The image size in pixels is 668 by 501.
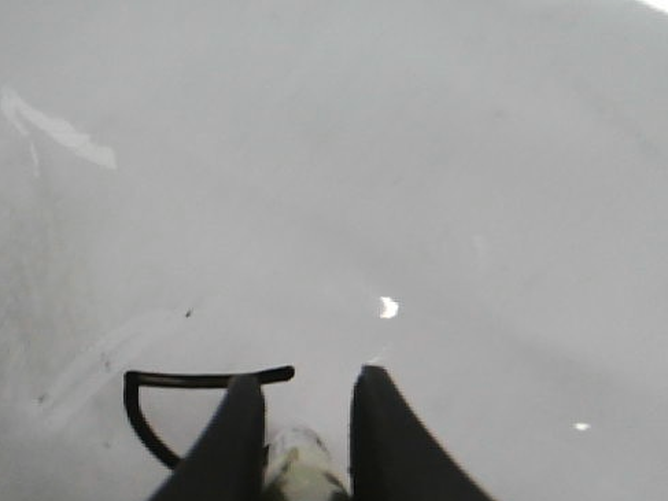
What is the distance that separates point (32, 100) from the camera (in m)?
0.209

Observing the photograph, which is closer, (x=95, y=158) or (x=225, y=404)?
(x=225, y=404)

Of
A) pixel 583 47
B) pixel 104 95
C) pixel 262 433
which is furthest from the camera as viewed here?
pixel 104 95

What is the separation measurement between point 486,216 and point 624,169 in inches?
1.47

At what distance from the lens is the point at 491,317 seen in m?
0.189

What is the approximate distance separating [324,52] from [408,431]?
0.133 meters

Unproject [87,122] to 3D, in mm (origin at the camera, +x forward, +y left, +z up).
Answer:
(206, 77, 40)

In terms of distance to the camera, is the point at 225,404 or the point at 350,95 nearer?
the point at 225,404

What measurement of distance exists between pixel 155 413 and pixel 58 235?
0.063 metres

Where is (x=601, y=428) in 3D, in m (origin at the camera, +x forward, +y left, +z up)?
(0.184, -0.071, -0.047)

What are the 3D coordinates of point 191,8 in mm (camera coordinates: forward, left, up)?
(201, 43, 73)

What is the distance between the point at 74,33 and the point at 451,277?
13.8cm

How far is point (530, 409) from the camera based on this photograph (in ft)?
0.613

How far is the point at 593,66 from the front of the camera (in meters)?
0.184

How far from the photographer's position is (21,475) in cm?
20.8

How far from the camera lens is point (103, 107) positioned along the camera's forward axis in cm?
20.5

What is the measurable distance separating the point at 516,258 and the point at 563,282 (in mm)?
13

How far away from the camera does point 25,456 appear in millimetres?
208

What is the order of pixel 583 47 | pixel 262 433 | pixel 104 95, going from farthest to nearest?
pixel 104 95, pixel 583 47, pixel 262 433

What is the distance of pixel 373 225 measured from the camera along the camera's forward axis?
0.635 ft

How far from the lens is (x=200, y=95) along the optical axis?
201mm

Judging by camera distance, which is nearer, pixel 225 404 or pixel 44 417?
pixel 225 404
